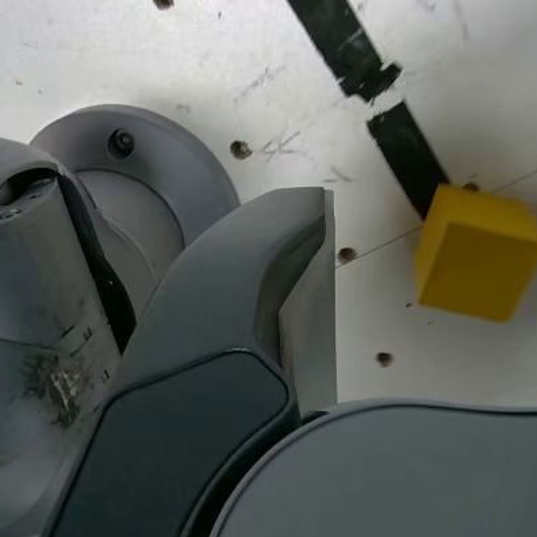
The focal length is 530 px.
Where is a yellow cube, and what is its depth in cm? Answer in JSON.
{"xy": [483, 242], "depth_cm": 20.4}
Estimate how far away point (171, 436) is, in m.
0.067
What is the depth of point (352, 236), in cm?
25.7
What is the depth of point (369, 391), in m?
0.306
